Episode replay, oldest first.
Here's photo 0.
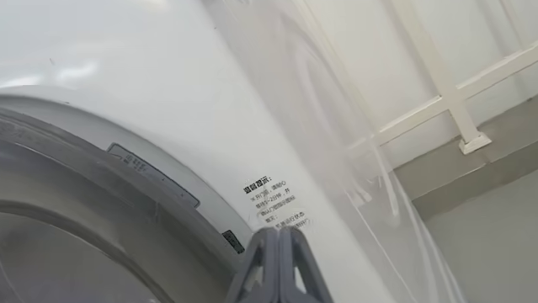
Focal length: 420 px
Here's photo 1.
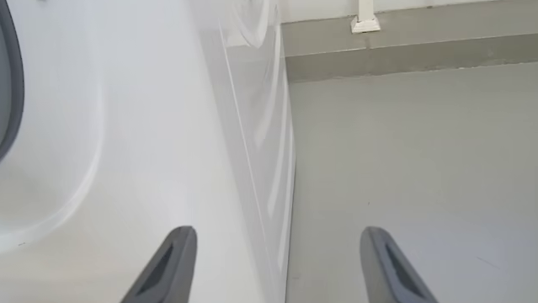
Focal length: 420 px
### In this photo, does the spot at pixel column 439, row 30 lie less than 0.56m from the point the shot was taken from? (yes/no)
No.

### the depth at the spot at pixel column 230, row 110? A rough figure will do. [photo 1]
0.29m.

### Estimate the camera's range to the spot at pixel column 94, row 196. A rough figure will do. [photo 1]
0.32m.

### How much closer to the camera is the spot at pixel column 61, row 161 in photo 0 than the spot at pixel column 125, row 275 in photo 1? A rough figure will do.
0.12m.

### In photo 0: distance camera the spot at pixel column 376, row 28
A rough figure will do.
0.95m.

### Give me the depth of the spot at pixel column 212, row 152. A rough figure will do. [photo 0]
0.28m.

